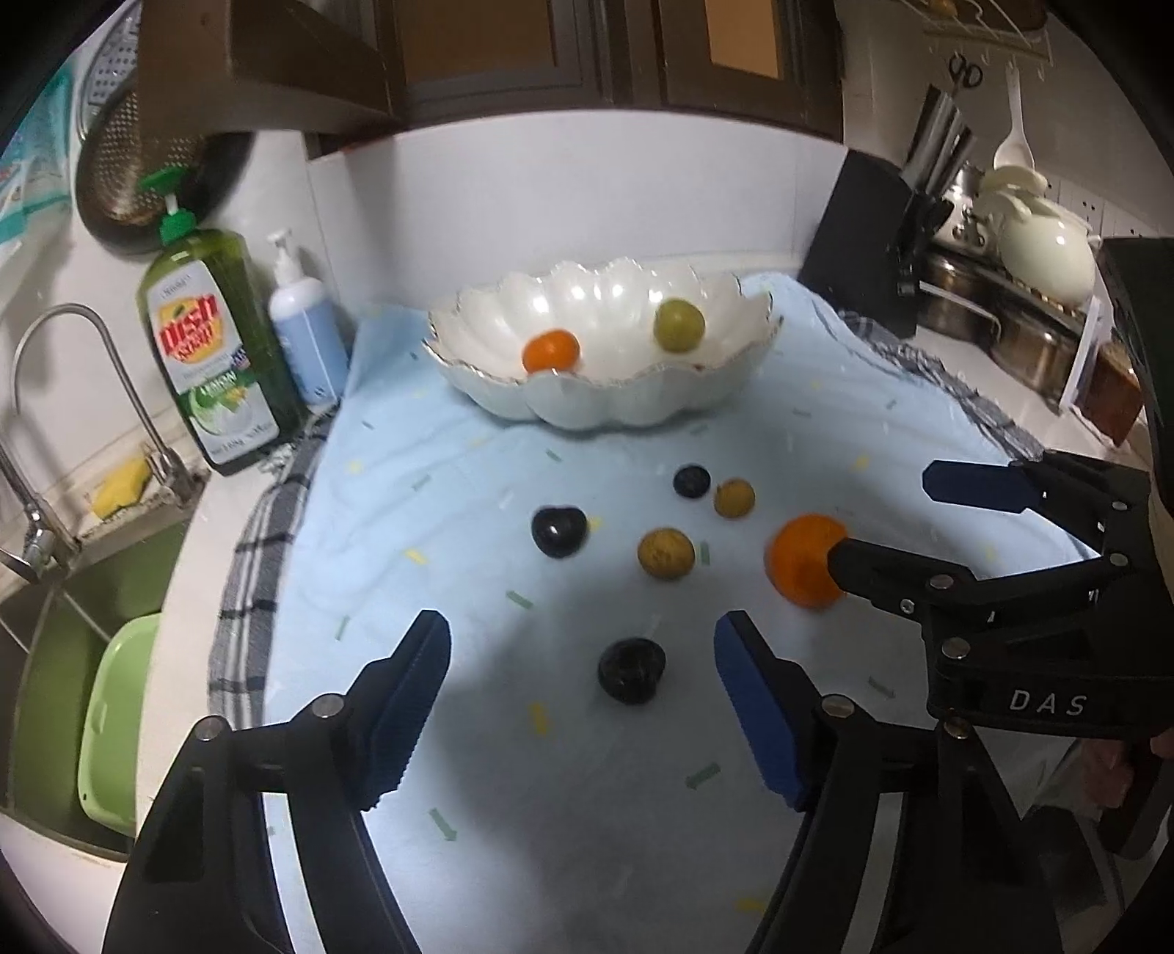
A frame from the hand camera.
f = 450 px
> What translation vector, in inches, points from the camera to the dark plum? Axes: x right, y down, z forward.
(0.8, 2.6, 6.6)
